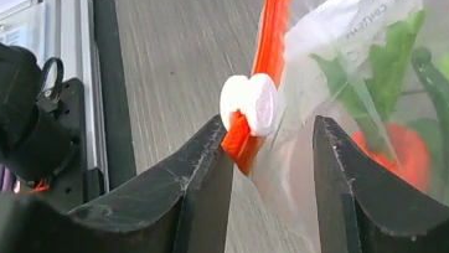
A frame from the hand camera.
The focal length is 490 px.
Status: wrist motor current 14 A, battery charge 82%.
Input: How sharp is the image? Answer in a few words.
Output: Somewhat soft and blurry
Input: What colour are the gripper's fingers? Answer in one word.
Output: Black
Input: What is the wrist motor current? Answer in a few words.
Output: 14 A
Input: The white slider at x=251, y=106: how far in front of the fingers, along the direction the hand points, in metres? Tell me briefly.
Output: It's 0.008 m.
Input: Lateral offset, tool tip to the white slider at x=251, y=106, in metres? Tell me briefly.
Output: Close to 0.006 m to the left.
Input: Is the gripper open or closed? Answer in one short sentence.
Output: The gripper is open.
